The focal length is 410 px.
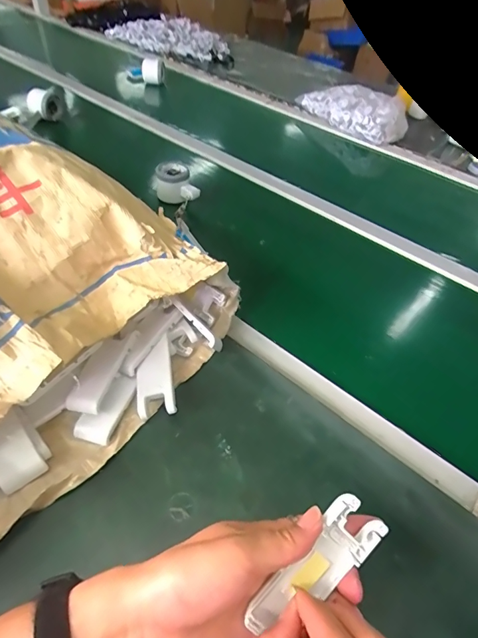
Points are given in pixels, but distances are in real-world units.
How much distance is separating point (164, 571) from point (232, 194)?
58.2 centimetres

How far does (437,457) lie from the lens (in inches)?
16.45

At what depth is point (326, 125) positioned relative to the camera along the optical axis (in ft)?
3.55

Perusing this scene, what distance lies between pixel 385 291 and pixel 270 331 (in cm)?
19.2

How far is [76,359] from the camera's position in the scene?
43.1 centimetres

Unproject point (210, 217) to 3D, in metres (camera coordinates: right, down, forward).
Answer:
(-0.049, -0.177, 0.713)

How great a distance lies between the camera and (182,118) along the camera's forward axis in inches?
55.26

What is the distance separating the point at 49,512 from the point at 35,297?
0.20m

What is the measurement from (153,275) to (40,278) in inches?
4.15

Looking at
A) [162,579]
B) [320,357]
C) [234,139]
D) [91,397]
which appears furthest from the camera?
[234,139]

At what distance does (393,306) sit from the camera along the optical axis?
653 mm

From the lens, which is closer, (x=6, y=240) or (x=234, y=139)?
(x=6, y=240)

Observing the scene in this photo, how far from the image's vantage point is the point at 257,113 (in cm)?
149.1

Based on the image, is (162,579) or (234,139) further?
(234,139)

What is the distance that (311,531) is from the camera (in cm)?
25.9

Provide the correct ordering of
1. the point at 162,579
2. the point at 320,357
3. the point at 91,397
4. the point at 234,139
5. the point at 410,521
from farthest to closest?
the point at 234,139 > the point at 320,357 > the point at 91,397 > the point at 410,521 > the point at 162,579

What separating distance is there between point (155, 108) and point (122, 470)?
1209mm

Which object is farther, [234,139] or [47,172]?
[234,139]

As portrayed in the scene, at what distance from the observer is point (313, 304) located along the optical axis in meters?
0.66

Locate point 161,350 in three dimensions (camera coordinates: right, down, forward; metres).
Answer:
(-0.086, 0.035, 0.452)

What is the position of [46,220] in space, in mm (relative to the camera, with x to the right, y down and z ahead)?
(-178, -91, 379)

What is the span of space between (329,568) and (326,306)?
43.5 centimetres

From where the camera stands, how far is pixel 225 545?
9.48 inches
